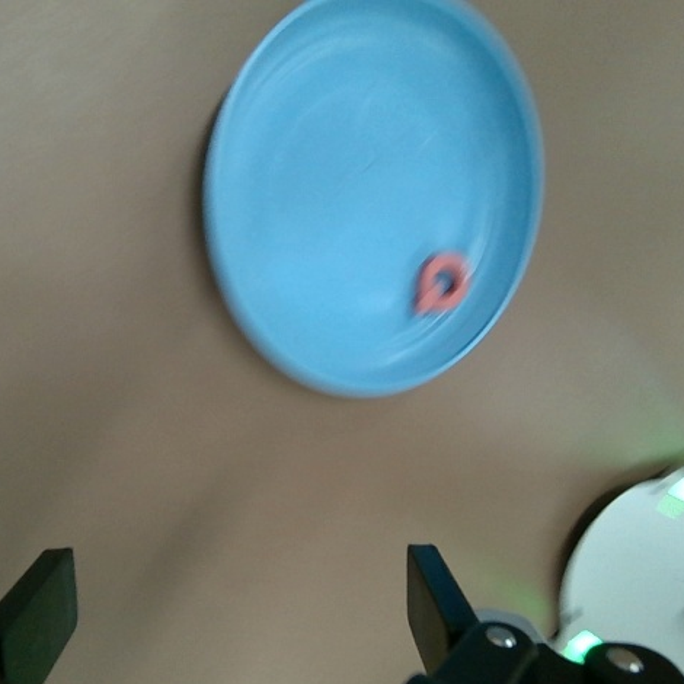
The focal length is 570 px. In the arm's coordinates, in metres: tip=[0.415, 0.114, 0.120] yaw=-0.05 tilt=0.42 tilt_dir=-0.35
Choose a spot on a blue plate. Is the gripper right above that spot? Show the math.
Blue plate: pixel (304, 189)
Going straight down, the gripper lands at: (151, 418)
Offset right in the picture ≈ 0.084 m
Offset up in the picture ≈ 0.108 m
Picture right, in the arm's axes = (cos(yaw), sin(yaw)) = (cos(-0.05), sin(-0.05)) = (0.999, -0.050)
Picture up, in the arm's axes = (-sin(yaw), cos(yaw)) = (0.050, 0.999)
Move = offset right · picture right + offset up · picture up = 0.084 · (0.999, -0.050) + 0.108 · (0.050, 0.999) = (0.089, 0.104) m
Goal = tip + move = (0.415, 0.114) + (0.089, 0.104) = (0.504, 0.218) m
Distance to move = √(0.089² + 0.104²) = 0.137 m
Lined up (within 0.02 m)? 0.137 ≥ 0.02, so no
